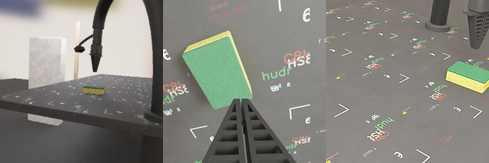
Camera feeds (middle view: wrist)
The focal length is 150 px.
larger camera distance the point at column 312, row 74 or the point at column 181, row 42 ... the point at column 312, row 74
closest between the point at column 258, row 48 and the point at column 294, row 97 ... the point at column 258, row 48
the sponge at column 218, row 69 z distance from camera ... 19.1 cm
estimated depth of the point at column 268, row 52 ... 21.8 cm
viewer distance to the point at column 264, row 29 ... 20.1 cm
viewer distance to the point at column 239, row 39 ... 20.5 cm
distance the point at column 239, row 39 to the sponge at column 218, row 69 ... 5.2 cm
